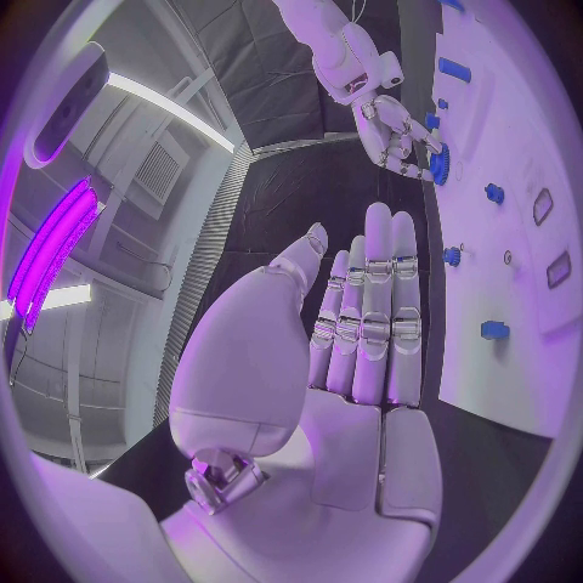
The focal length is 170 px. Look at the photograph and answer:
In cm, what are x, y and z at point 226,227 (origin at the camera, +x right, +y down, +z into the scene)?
(-55.1, -43.2, 123.0)

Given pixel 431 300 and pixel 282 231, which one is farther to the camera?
pixel 282 231

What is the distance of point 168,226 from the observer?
1.58m

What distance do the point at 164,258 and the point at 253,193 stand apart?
3.974ft

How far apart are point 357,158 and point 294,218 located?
1.683 ft

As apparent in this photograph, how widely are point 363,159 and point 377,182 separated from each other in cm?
19.2

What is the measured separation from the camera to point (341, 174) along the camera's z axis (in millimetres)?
864

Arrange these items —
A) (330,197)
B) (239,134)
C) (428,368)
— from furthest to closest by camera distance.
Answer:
(239,134) → (330,197) → (428,368)

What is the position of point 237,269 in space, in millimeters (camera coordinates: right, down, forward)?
(-373, -132, 1037)

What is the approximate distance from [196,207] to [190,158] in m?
0.91

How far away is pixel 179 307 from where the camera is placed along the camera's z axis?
1241mm

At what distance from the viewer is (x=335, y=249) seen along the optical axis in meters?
0.76

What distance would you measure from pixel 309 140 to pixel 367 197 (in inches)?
27.54

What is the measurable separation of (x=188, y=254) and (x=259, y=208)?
33.29 inches

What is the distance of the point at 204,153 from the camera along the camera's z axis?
1.97m

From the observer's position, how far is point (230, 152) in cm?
167.1

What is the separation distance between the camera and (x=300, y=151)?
1.07m

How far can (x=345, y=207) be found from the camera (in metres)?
0.80

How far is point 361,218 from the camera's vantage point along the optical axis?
0.74m

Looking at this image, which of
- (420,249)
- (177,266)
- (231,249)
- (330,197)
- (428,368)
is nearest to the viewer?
(428,368)

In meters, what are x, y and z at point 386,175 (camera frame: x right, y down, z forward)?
(0.514, -0.527, 0.737)

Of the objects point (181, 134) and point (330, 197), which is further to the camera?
point (181, 134)

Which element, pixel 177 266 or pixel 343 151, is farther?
pixel 177 266
